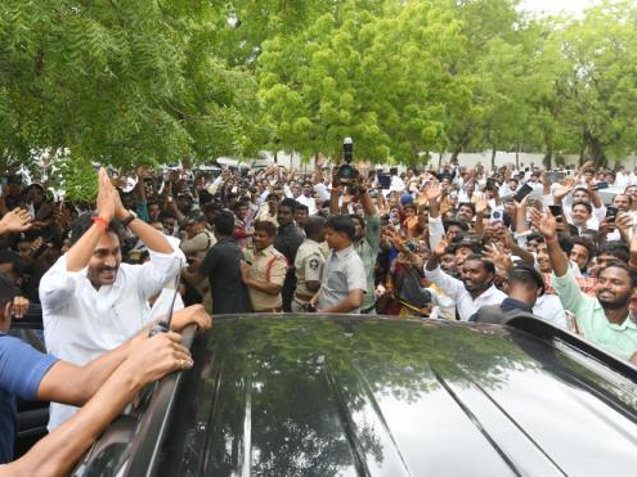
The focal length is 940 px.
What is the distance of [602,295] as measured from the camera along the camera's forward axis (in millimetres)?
5336

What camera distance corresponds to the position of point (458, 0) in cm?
4652

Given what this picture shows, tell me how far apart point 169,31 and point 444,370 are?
5717 mm

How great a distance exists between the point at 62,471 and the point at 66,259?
2.02m

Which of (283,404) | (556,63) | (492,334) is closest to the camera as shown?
(283,404)

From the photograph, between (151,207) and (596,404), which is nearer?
(596,404)

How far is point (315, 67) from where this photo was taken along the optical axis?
79.4 feet

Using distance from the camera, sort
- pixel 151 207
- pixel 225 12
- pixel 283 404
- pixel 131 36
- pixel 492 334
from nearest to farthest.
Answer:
pixel 283 404
pixel 492 334
pixel 131 36
pixel 225 12
pixel 151 207

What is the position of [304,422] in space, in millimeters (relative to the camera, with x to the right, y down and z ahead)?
(-37, 439, 2267)

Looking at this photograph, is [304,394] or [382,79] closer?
[304,394]

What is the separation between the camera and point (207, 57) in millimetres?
10981

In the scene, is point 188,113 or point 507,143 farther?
point 507,143

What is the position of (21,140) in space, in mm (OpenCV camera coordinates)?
(-2284, -761, 6978)

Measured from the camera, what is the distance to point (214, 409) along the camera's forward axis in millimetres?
2365

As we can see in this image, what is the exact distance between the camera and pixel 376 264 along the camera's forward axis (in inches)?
355

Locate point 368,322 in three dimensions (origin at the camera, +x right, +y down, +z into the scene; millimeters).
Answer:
(163, 285, 3281)

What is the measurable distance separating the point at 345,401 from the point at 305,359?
350 mm

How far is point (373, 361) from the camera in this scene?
8.90 feet

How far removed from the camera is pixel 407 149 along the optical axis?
90.3 feet

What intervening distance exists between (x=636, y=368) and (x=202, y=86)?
8574 millimetres

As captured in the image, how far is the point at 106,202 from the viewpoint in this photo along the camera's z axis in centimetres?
423

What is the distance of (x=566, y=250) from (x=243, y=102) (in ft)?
19.8

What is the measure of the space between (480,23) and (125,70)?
41802 millimetres
